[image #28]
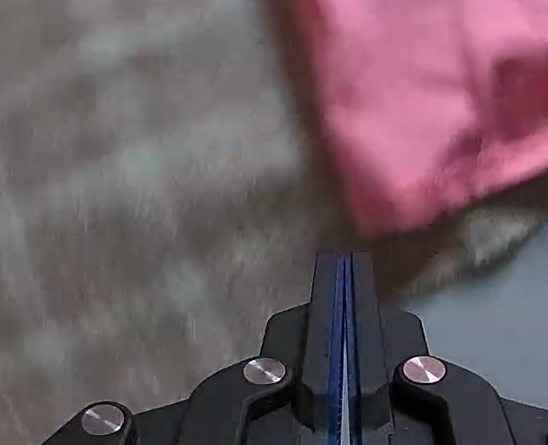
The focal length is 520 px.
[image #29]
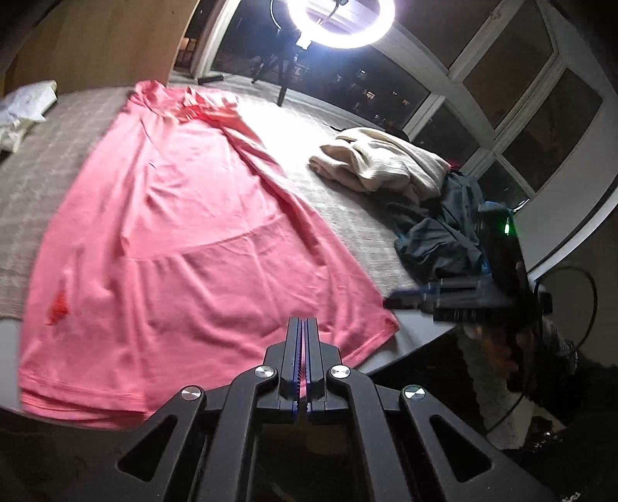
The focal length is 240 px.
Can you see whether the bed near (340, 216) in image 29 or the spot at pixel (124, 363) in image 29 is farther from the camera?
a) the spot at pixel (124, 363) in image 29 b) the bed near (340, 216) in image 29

b

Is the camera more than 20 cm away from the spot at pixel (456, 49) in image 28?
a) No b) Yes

a

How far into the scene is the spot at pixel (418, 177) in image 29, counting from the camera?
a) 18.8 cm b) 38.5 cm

b

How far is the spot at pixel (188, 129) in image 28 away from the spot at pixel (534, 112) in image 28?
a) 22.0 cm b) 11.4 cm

b

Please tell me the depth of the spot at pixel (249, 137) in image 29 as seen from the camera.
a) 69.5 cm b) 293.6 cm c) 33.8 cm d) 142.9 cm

c

